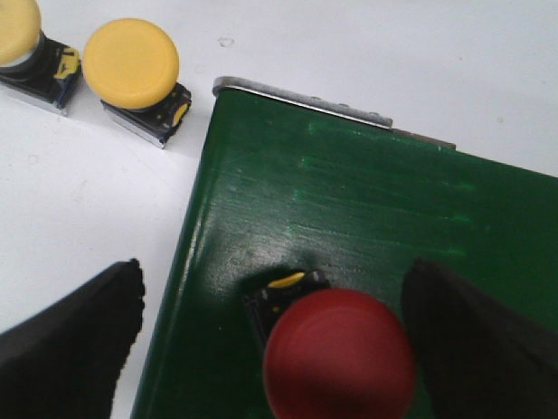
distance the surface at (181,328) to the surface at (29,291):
10.7 centimetres
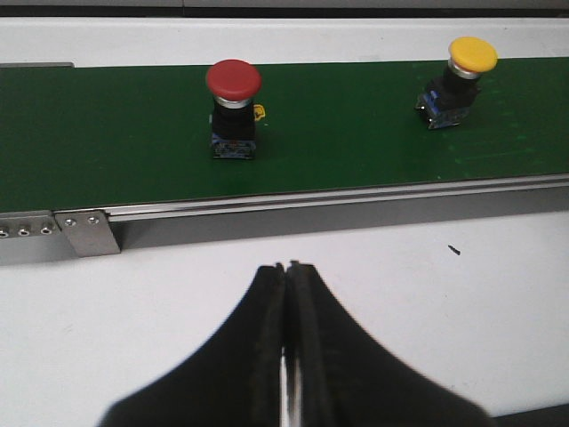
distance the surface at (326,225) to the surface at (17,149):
26.2 centimetres
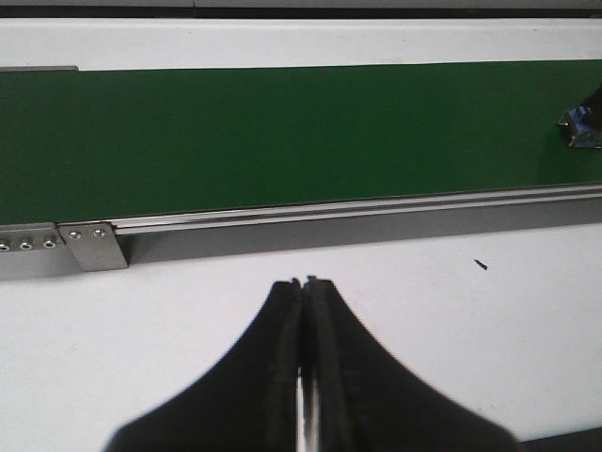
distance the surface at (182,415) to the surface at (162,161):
30.8 centimetres
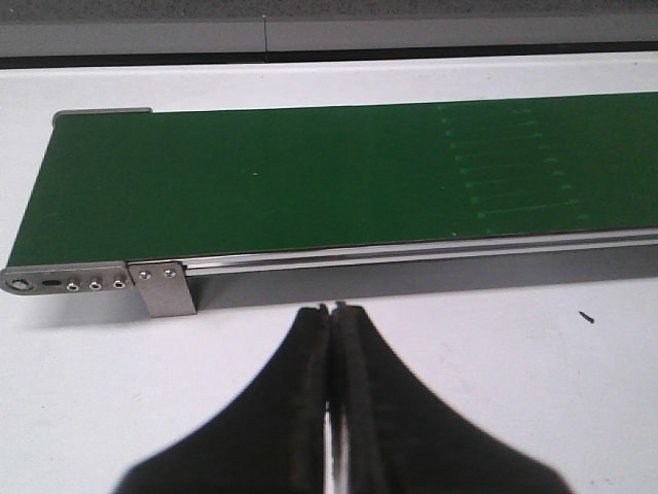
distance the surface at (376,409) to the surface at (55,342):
36.2 centimetres
